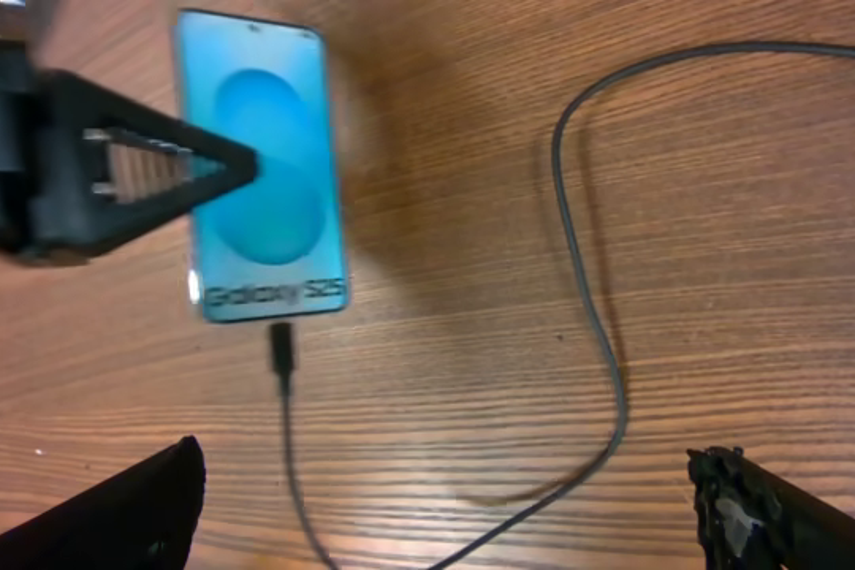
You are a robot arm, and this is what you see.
### L/R offset to the phone at column 268, row 271 from the tips (mm)? A rough figure will do.
Left by 86 mm.

### how far ahead along the gripper direction is the phone at column 268, row 271
(Unit: mm) A rough figure will do.
146 mm.

